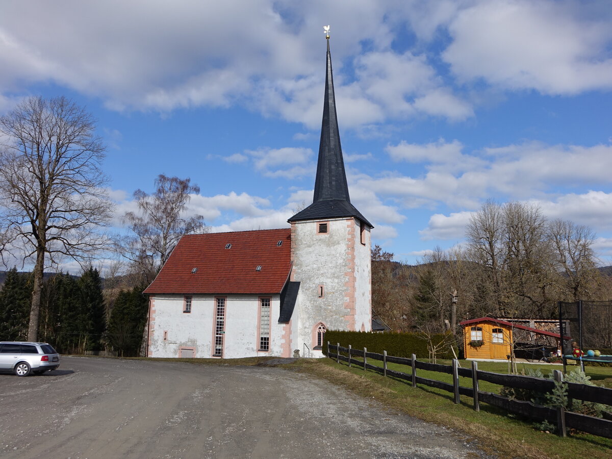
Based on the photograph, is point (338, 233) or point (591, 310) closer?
point (591, 310)

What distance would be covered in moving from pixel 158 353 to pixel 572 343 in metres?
25.9

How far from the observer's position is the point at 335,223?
93.5 feet

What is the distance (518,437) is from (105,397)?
10430 mm

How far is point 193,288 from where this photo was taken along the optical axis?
30.5m

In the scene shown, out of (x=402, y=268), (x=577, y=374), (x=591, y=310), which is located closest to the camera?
(x=577, y=374)

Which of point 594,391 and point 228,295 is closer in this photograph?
point 594,391

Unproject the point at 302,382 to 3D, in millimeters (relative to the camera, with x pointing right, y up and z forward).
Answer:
(-120, -5538, 15578)

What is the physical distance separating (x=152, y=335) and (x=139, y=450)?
26.0 meters

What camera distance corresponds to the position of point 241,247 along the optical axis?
1278 inches

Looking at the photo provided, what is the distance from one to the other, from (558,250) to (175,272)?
115 feet

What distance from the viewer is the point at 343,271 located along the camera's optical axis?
2777 cm

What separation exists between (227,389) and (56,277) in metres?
18.5

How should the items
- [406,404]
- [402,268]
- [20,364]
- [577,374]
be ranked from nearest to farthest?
[577,374]
[406,404]
[20,364]
[402,268]

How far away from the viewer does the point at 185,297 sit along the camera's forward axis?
30812 millimetres

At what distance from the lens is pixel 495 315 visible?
3847 cm

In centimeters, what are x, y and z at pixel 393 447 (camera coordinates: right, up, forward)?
(146, -363, 714)

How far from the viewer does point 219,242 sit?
33.9 m

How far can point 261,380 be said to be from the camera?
16.2 metres

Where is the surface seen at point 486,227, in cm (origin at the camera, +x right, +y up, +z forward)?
(1811, 23, 4303)

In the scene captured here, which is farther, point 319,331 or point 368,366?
point 319,331

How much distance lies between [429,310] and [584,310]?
115 feet

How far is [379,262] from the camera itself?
51.4m
